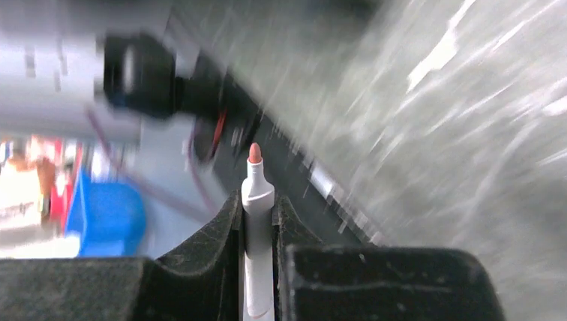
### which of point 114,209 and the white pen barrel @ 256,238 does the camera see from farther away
point 114,209

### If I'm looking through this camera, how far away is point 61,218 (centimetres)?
122.0 centimetres

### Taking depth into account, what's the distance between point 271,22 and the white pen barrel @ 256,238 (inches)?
12.6 inches

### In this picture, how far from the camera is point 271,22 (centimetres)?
38.6 centimetres

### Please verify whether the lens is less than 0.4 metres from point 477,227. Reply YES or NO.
YES

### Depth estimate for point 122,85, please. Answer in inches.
13.2 inches

